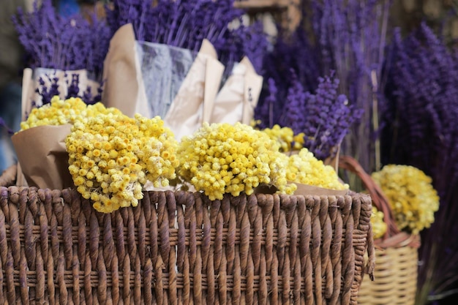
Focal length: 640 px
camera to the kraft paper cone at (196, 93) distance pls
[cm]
86.5 cm
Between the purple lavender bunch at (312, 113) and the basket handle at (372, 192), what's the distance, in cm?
14.1 cm
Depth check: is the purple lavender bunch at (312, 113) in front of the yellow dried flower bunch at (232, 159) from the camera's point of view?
no
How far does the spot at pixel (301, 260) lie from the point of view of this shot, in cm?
68.6 cm
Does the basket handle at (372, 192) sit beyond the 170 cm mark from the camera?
no
